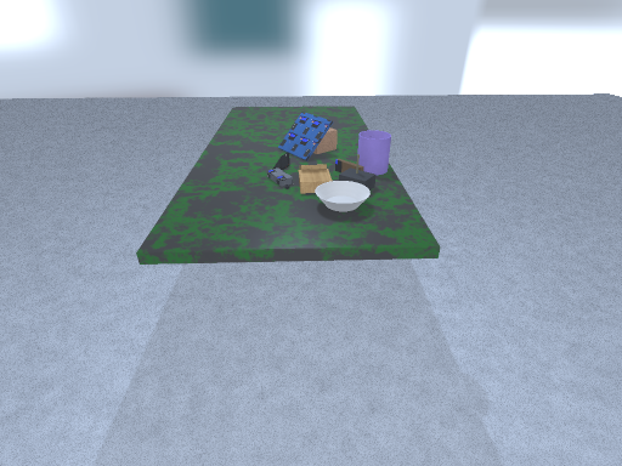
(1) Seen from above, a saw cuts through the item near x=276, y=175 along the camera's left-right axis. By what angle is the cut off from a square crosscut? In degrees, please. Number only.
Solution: 33
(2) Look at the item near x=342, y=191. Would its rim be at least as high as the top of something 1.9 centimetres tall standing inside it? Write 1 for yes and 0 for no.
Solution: 1
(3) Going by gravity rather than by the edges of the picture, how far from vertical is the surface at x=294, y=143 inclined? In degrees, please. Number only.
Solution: 45
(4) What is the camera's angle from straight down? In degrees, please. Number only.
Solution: 59
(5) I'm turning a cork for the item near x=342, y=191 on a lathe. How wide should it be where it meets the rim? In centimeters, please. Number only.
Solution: 12.2
